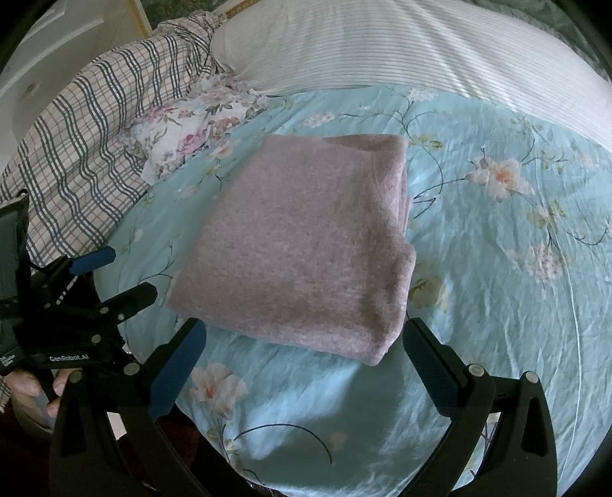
From this vantage point, how far off is point (423, 237)?
approximately 223 mm
What's the depth of point (409, 348) in this frame?
approximately 99 mm
How far away from the viewer does the spot near (497, 267) sit?
approximately 160 mm
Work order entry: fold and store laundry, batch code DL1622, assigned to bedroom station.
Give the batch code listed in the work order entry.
DL1622
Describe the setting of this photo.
It is indoors, on a bed with patterned bedding.
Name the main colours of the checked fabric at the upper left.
Cream with dark lines
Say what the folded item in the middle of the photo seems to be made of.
It seems to be made of a soft, knitted or fleecy fabric.
